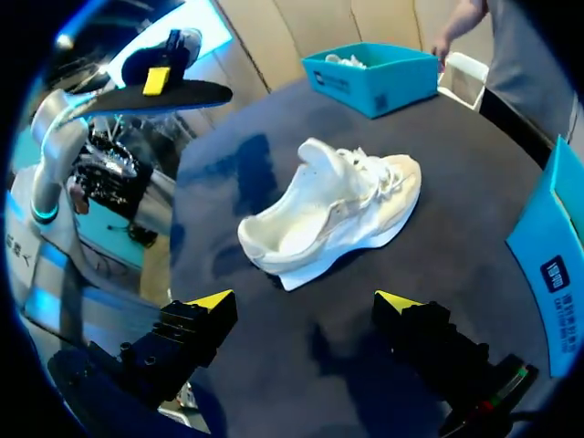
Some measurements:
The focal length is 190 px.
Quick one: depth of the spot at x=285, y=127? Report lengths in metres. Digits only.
0.520
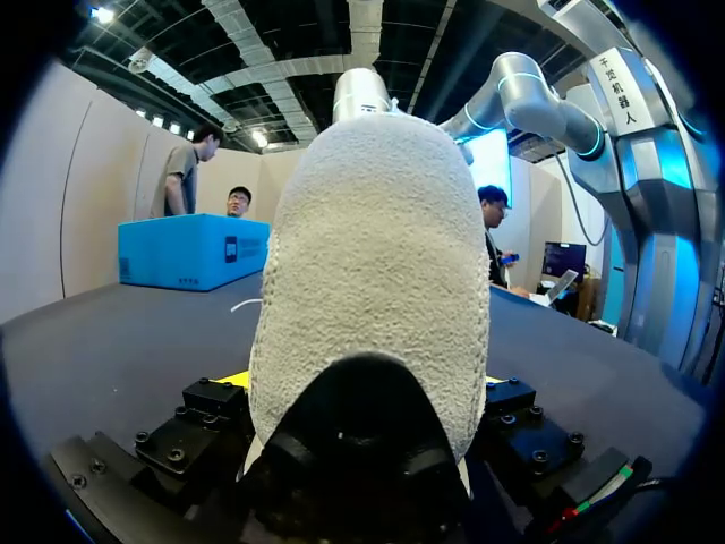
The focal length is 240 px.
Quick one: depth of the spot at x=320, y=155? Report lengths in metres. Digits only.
0.069
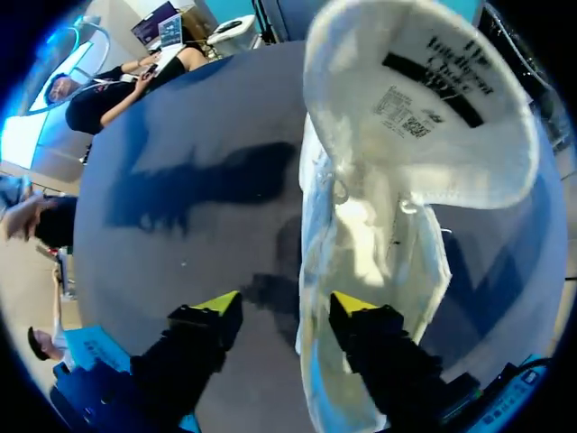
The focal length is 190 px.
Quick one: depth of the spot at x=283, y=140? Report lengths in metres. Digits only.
0.206
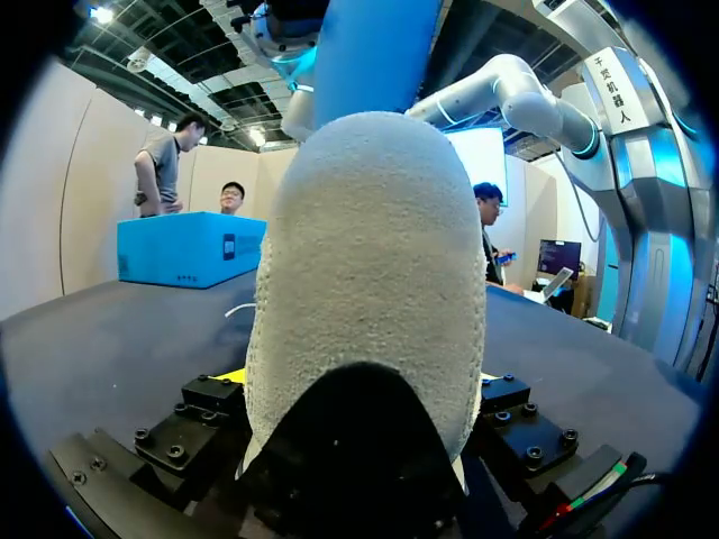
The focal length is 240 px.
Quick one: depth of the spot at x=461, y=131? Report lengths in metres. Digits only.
1.557
